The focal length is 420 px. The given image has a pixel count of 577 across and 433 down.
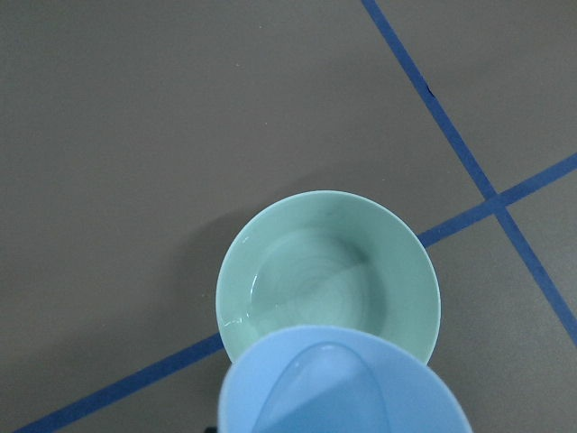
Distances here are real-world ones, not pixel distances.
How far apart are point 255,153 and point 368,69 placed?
10.8 cm

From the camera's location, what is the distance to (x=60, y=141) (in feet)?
0.924

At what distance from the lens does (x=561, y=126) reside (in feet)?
1.009

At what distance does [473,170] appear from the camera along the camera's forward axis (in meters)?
0.295

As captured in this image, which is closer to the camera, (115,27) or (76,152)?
(76,152)

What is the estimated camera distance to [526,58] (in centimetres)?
32.1

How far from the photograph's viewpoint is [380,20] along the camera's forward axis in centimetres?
32.2

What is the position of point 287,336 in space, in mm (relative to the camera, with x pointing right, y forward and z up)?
(-1, 168, -49)

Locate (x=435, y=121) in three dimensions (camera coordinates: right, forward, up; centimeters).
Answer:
(10.7, 30.3, 6.8)

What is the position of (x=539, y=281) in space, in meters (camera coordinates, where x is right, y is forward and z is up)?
(0.168, 0.277, -0.045)

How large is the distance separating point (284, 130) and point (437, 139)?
110 millimetres

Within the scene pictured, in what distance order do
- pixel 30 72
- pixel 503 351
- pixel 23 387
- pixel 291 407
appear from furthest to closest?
pixel 30 72 > pixel 503 351 > pixel 23 387 > pixel 291 407

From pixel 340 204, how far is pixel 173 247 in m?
0.111

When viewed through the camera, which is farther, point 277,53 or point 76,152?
point 277,53

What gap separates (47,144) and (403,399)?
0.876 ft

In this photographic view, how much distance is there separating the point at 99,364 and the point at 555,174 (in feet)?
1.084

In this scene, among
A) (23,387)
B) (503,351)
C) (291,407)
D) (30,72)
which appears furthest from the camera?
(30,72)

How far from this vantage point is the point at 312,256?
267 mm

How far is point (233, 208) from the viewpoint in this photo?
277 mm

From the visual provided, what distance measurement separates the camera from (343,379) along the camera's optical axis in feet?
0.572

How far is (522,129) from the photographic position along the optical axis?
11.99 inches

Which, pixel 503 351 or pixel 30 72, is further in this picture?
pixel 30 72

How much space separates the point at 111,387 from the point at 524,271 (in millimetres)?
272
